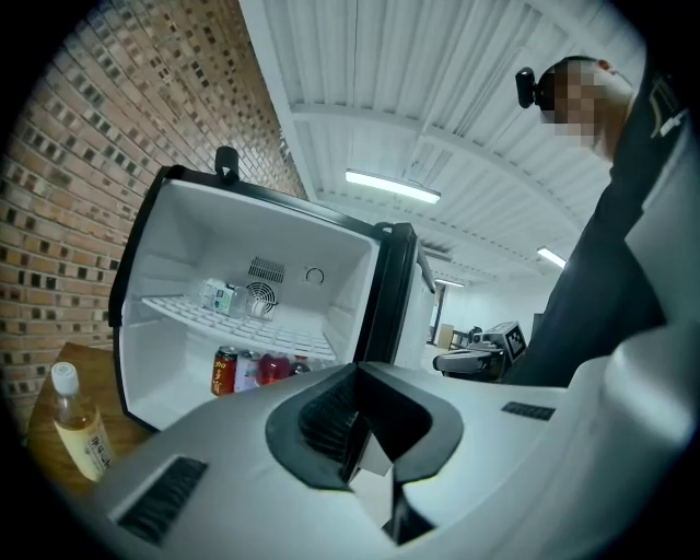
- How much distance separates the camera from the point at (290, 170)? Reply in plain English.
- 67.4 inches.
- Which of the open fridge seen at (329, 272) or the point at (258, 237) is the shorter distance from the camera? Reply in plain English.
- The nearer one is the point at (258, 237).
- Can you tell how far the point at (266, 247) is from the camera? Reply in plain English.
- About 15.4 inches from the camera.
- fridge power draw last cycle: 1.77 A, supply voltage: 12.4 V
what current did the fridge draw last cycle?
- The fridge drew 1.77 A last cycle.
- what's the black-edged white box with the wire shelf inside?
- It's a small fridge with its door open.
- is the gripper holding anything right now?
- No, nothing.
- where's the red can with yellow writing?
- It's under the wire shelf, inside the fridge.
